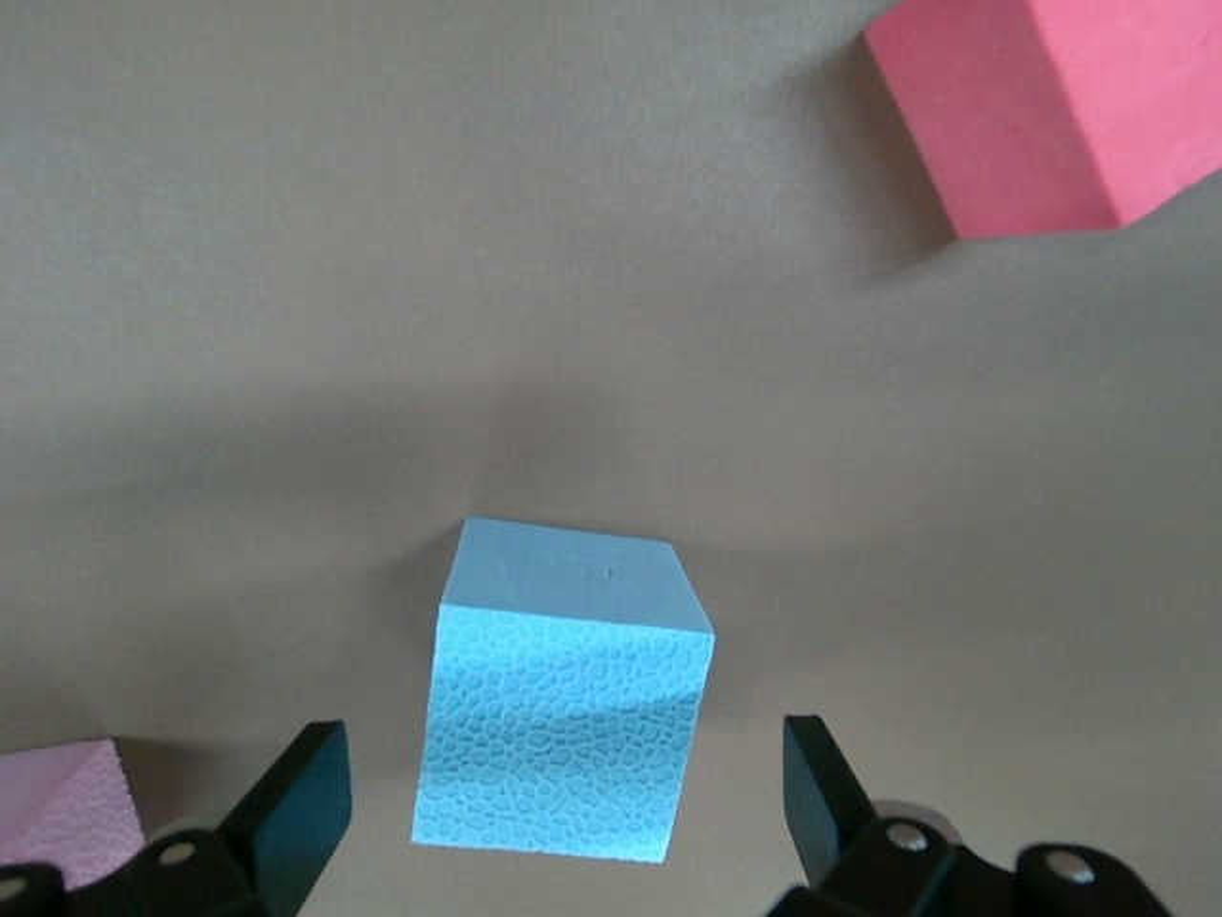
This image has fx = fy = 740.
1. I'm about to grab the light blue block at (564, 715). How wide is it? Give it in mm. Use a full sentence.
A gripper closing on the light blue block at (564, 715) needs an opening of about 58mm.
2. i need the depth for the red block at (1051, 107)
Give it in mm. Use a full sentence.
Relative to the camera, the red block at (1051, 107) sits at a depth of 146mm.
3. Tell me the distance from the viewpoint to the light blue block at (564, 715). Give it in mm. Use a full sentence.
The light blue block at (564, 715) lies at roughly 159mm from the camera.
